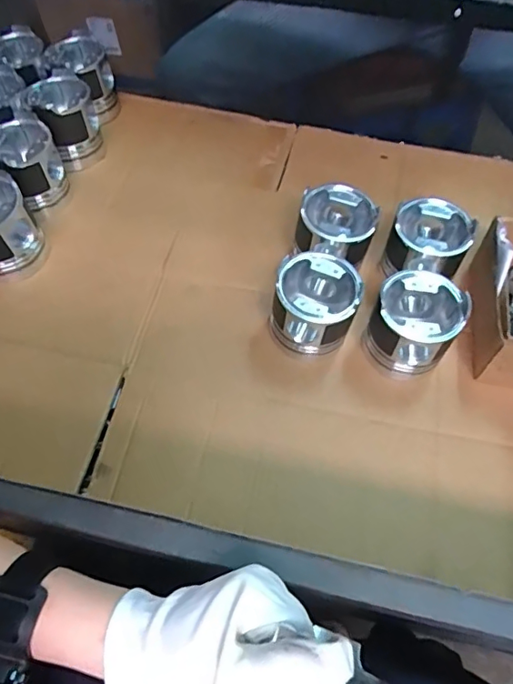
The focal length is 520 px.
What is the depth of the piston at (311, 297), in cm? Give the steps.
Endpoints: (314, 252), (314, 354)
True span ≈ 12.5 cm
Apparent span = 354 − 252 = 102 px
Depth = focal length × true span ÷ apparent span = 520 × 12.5 ÷ 102 = 63.7 cm
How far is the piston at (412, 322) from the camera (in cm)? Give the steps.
Endpoints: (434, 273), (398, 372)
True span ≈ 12.7 cm
Apparent span = √((434 − 398)² + (372 − 273)²) = 105 px
Depth = focal length × true span ÷ apparent span = 520 × 12.7 ÷ 105 = 62.9 cm
